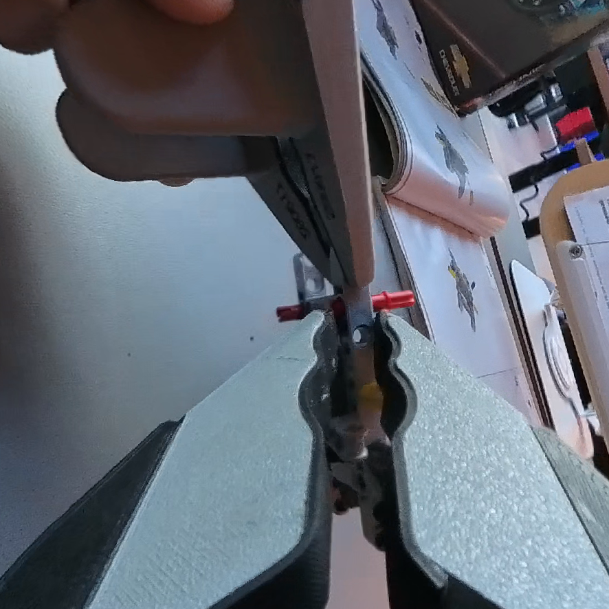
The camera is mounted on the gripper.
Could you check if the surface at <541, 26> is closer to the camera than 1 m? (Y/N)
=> Y
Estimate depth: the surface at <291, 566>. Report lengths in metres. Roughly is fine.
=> 0.07
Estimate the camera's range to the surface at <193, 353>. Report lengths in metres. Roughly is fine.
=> 0.19
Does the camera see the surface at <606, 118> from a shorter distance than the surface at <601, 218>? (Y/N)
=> N
